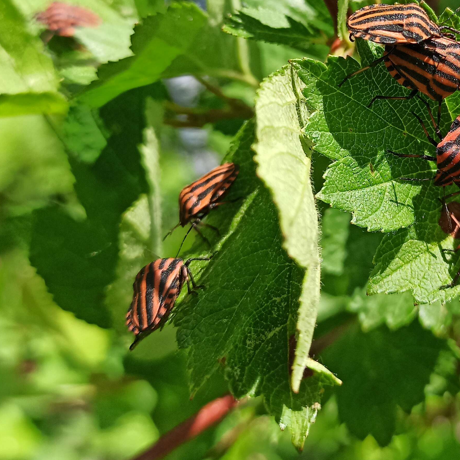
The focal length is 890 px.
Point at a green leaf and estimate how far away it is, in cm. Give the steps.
Pixel: (292, 193)
Edges: (277, 71), (296, 390)
Span in the image = √((296 - 277)² + (390 - 71)²) = 320 px
Real span ≈ 3.3 cm
Distance = focal length · real span / span in the image = 890 · 3.3 / 320 = 9.2 cm
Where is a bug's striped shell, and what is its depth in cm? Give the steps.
Pixel: (392, 24)
Edges: (347, 23), (439, 26)
Span in the image = √((439 - 347)² + (26 - 23)²) = 92 px
Real span ≈ 1.1 cm
Distance = focal length · real span / span in the image = 890 · 1.1 / 92 = 10.6 cm
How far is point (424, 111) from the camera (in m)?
0.111
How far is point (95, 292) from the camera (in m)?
0.144
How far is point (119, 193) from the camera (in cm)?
14.1
